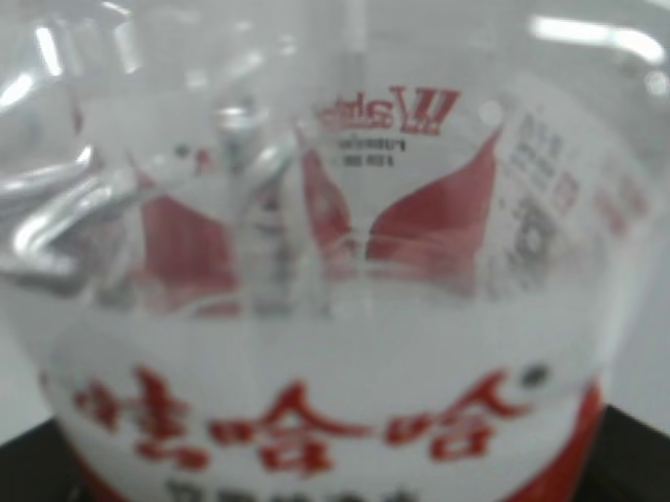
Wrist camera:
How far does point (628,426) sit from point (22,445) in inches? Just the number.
3.2
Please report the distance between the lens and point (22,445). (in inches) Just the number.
2.7
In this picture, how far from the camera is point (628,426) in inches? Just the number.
2.8
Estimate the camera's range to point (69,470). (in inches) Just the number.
2.4
